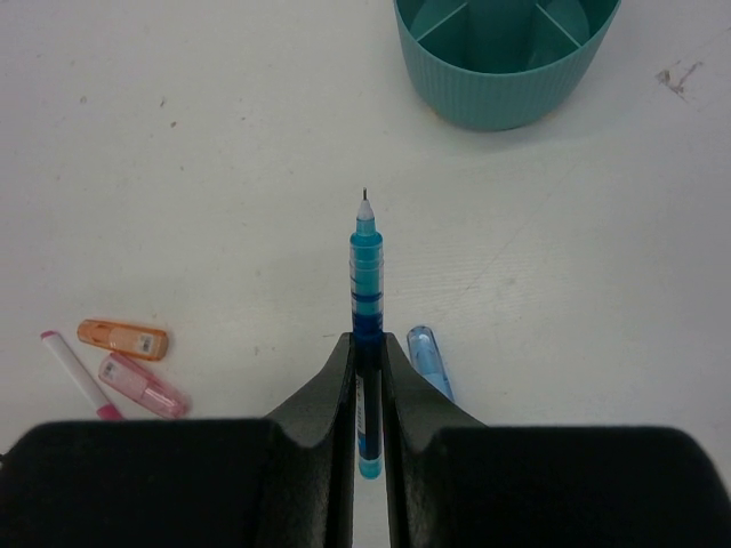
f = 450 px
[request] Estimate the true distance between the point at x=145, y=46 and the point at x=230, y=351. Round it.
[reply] 0.32 meters
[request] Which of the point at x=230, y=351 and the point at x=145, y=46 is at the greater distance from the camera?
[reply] the point at x=145, y=46
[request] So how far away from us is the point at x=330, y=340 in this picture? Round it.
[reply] 0.37 meters
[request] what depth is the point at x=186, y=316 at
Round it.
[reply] 0.39 meters
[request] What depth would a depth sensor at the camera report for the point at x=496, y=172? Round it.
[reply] 0.37 meters
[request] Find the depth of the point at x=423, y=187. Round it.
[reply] 0.38 meters
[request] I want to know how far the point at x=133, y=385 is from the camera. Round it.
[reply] 0.37 meters
